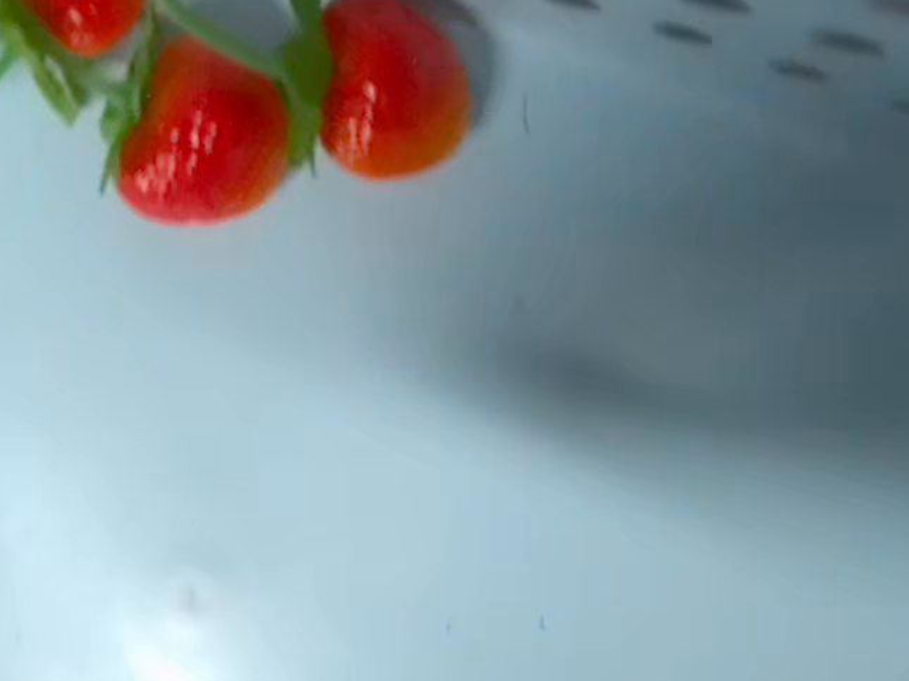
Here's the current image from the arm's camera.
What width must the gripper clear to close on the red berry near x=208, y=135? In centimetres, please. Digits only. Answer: 2.2
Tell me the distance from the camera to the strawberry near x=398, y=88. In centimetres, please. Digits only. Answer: 13.5
